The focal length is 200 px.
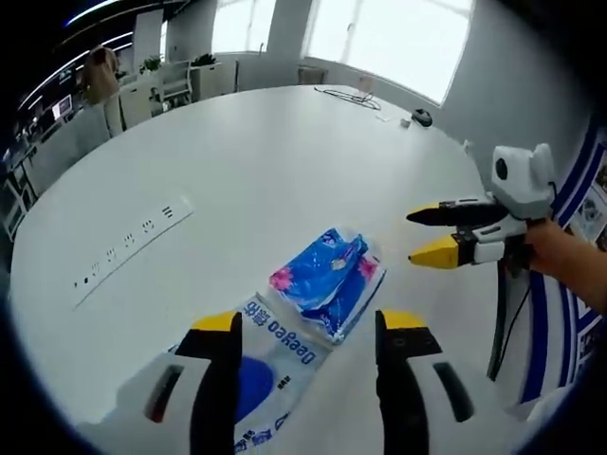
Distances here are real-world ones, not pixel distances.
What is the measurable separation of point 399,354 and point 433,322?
23.9cm

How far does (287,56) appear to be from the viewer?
6.204 feet

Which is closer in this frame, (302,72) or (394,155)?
(394,155)

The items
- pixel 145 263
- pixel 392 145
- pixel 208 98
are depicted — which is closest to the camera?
pixel 145 263

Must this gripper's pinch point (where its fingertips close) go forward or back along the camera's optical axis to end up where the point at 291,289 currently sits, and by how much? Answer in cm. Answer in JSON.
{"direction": "forward", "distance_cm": 9.8}

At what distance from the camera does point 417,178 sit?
1.603 feet

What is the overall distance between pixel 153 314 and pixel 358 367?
253mm

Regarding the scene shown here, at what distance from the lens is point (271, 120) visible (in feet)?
1.808

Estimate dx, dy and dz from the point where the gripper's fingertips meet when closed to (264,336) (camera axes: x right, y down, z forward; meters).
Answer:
(-0.042, 0.060, 0.050)

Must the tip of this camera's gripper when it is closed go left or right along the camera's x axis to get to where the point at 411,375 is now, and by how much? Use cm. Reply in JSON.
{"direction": "right", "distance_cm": 3.9}

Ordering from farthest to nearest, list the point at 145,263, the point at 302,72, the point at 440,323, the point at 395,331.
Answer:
1. the point at 302,72
2. the point at 440,323
3. the point at 145,263
4. the point at 395,331

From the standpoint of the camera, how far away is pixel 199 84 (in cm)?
202.2

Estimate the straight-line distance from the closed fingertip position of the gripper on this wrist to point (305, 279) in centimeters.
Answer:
11.3

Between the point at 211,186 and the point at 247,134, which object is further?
the point at 247,134

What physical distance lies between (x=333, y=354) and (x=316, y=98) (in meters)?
1.023

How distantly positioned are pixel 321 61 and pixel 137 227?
250.1 cm

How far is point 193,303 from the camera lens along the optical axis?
0.195m

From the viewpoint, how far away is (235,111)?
580 millimetres

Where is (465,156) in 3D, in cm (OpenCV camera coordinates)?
(95.0, -41.9, 88.6)

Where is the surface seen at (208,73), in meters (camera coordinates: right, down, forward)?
(-1.461, -2.206, 1.981)

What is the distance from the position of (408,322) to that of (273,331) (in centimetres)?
13.8

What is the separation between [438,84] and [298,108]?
1.652m

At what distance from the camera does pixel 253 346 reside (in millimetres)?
168

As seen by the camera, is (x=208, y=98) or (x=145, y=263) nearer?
(x=145, y=263)

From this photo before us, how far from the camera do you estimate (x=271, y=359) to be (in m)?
0.164

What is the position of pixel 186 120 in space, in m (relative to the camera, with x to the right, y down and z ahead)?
(-0.405, -0.346, 0.500)

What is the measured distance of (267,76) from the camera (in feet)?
7.219
